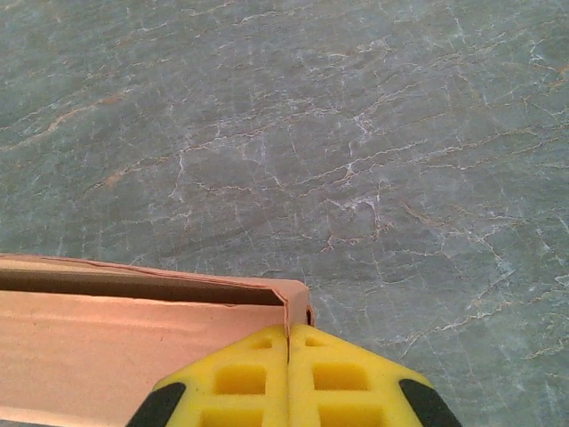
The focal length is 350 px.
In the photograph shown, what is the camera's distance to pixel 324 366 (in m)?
0.071

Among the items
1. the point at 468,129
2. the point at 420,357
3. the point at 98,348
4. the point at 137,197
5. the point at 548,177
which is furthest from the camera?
the point at 137,197

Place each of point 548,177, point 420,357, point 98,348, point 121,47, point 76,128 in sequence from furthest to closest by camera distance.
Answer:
1. point 121,47
2. point 76,128
3. point 548,177
4. point 420,357
5. point 98,348

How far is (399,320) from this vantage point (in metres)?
0.199

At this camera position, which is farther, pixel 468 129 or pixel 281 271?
pixel 468 129

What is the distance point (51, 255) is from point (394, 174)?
268 millimetres

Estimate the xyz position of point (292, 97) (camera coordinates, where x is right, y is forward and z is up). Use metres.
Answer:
(0.004, 0.295, 0.096)

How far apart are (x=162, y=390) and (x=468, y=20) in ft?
1.154

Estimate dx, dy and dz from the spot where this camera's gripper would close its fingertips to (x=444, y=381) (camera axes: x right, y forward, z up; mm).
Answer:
(82, 87, -54)

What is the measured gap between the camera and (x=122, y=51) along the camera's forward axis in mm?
377

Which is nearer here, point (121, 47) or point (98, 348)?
point (98, 348)

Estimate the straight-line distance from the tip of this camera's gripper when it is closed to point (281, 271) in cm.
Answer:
13.3

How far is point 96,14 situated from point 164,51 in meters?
0.144

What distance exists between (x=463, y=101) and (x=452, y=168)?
6.1 centimetres

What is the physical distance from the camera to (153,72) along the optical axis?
1.143ft

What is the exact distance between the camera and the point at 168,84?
1.101ft

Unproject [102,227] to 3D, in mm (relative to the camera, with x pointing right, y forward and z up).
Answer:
(-146, 272, -13)

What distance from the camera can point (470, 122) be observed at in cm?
24.9

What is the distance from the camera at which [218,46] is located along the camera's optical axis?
347 millimetres

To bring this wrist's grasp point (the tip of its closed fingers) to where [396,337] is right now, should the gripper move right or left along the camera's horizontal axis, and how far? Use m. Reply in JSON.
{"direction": "right", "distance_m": 0.060}

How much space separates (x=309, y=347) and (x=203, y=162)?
228 mm

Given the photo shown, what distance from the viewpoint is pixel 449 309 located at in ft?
0.643

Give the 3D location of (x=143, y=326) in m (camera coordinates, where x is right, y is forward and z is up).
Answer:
(-0.047, 0.113, -0.038)

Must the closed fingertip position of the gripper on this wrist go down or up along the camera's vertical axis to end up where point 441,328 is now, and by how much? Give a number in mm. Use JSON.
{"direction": "down", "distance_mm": 31}

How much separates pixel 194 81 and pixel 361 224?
0.706ft

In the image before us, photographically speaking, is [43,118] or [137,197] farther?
[43,118]

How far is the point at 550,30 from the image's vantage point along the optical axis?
0.272m
